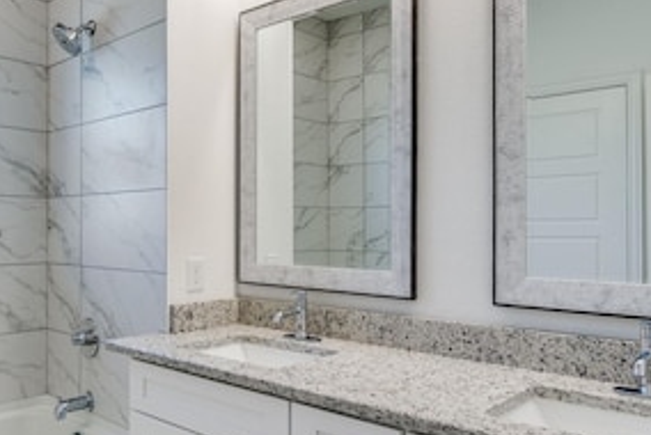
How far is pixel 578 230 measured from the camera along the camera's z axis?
1.59m

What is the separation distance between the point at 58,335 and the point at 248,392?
1.46 m

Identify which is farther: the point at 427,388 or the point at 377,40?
the point at 377,40

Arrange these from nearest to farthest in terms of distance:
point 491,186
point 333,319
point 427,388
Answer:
point 427,388, point 491,186, point 333,319

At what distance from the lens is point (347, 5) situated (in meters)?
2.04

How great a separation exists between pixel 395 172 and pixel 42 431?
6.18ft

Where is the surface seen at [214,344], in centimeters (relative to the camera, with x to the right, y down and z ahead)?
(-37, 41, 195)

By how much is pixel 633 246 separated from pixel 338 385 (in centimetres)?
75

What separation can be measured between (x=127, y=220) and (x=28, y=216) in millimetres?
652

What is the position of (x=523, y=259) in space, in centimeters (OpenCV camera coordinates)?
(49, 11, 165)

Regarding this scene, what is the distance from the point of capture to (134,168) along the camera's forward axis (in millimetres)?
2234

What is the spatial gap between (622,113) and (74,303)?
2.09 m

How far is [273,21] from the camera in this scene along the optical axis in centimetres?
222

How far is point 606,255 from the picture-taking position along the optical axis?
1547 mm

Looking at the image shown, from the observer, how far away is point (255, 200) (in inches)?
89.1

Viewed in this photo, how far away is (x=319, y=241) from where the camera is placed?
6.86ft

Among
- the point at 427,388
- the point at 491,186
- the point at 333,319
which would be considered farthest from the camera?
the point at 333,319

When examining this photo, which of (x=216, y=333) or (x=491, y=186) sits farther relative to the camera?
(x=216, y=333)

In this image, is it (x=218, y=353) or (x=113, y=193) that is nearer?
(x=218, y=353)

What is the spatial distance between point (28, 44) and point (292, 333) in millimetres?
1748

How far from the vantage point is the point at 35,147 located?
103 inches

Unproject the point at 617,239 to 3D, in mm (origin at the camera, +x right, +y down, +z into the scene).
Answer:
(664, 52, 1533)

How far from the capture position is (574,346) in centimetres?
157
